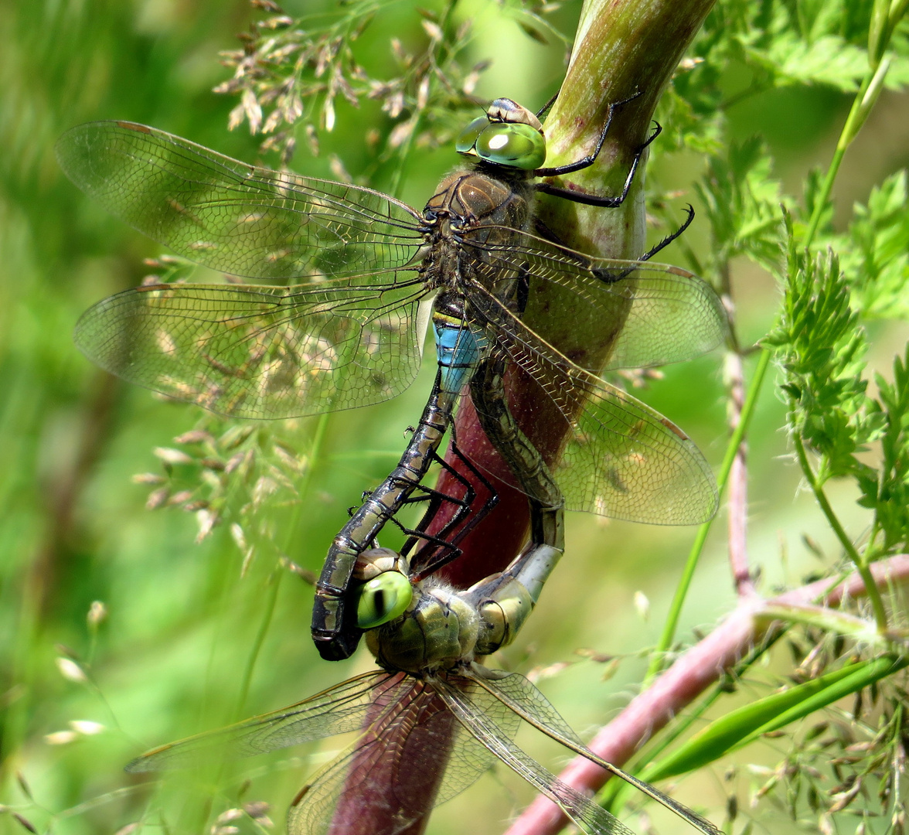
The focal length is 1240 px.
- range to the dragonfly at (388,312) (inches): 5.9
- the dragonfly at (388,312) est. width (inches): 3.2
